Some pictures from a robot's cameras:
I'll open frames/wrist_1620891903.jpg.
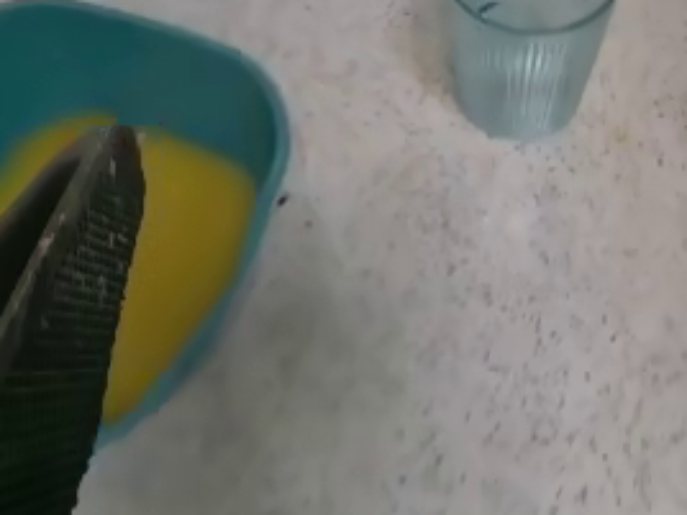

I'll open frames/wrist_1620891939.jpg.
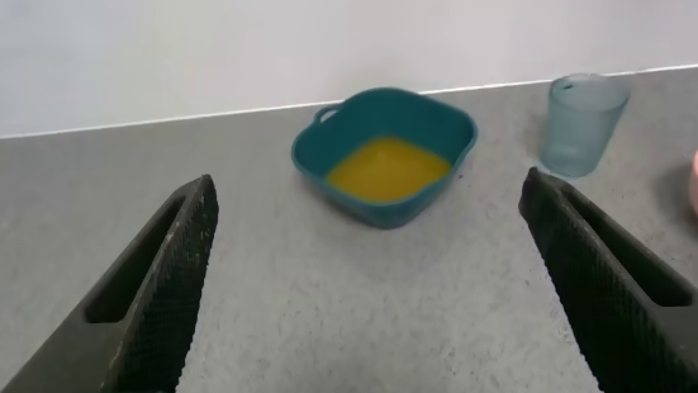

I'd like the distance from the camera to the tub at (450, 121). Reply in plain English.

About 57.2 cm.

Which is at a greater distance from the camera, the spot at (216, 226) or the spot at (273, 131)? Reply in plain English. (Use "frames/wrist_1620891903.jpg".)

The spot at (216, 226), I'd say.

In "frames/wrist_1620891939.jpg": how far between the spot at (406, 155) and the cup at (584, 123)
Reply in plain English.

About 23.8 cm apart.

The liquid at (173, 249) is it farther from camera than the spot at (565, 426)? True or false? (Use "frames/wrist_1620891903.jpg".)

True.

